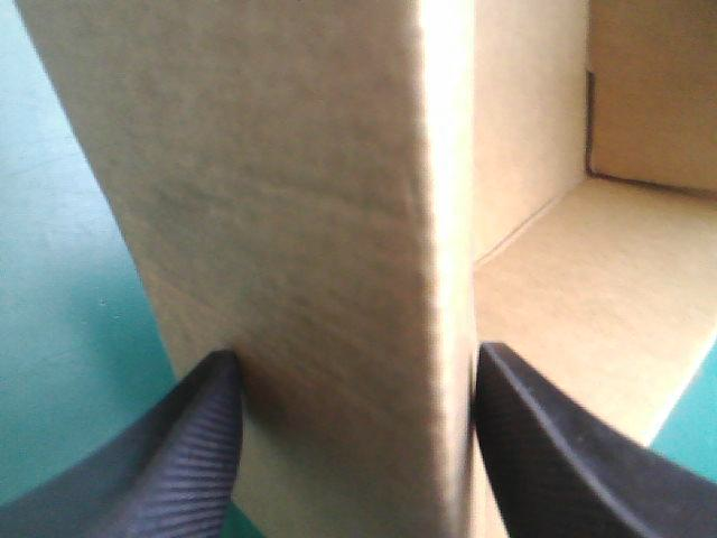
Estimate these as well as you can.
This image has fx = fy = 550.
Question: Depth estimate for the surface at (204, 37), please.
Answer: 8 cm

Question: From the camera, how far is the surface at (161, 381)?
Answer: 34 cm

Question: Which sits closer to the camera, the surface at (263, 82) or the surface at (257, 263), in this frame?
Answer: The surface at (263, 82)

